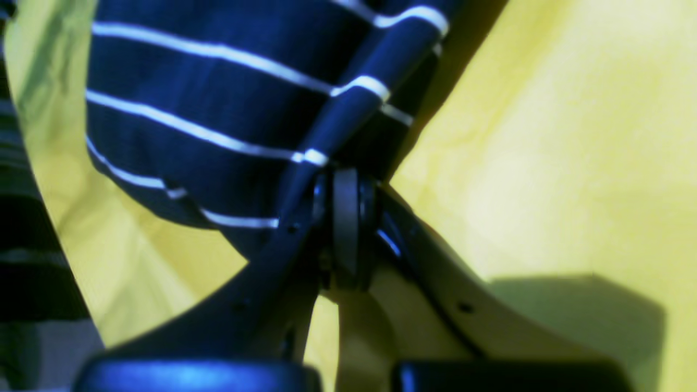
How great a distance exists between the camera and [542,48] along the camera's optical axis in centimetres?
10.1

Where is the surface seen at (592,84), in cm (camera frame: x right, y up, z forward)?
(7.7, 3.5, 9.4)

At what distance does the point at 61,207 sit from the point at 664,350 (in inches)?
13.55

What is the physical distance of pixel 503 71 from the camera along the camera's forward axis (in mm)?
106

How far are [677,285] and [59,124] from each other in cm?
39.0

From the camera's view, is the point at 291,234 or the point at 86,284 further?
the point at 86,284

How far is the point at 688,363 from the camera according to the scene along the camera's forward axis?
7.4 cm

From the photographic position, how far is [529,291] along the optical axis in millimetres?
92

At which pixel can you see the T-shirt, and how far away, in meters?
(218,109), 0.120 meters

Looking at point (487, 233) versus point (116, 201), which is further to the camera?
point (116, 201)

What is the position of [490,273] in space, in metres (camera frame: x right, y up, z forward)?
(0.046, -0.025, 0.097)

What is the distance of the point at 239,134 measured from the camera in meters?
0.115

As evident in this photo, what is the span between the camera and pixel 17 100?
0.307 m

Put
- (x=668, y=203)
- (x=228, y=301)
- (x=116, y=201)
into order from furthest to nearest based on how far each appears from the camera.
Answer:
(x=116, y=201)
(x=668, y=203)
(x=228, y=301)

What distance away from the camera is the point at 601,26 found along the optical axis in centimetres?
9.5

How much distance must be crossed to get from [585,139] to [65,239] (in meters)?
0.315

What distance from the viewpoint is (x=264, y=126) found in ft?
0.376

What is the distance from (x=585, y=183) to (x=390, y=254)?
0.210ft
